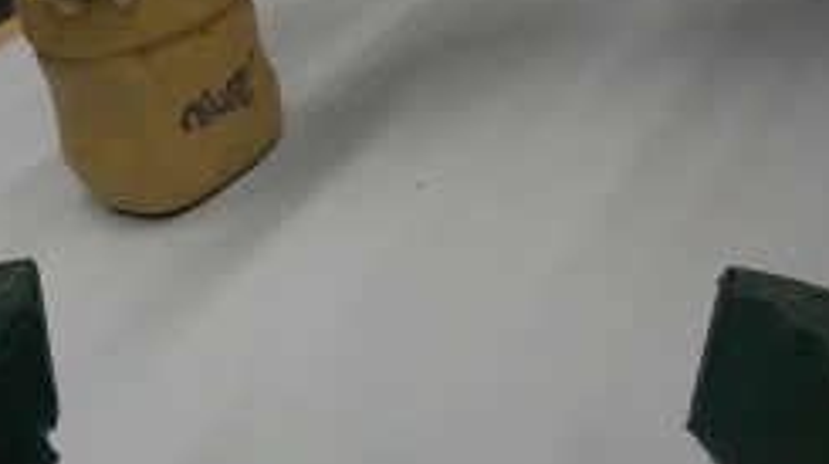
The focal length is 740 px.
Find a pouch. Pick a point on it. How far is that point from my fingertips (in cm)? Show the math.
Where the fingertips would meet: pixel (386, 341), depth ≈ 11.2 cm
Pouch: pixel (160, 72), depth ≈ 23.3 cm
Forward = object depth - fingertip depth = 23.3 - 11.2 = 12.1 cm
Right of the fingertips ≈ -6.1 cm
Down from the fingertips ≈ -8.3 cm
Total distance = sqrt(forward^2 + right^2 + down^2) = sqrt(12.1^2 + (-6.1)^2 + (-8.3)^2) = 15.9 cm
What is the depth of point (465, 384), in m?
0.186
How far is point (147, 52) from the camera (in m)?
0.228
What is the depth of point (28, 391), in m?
0.088
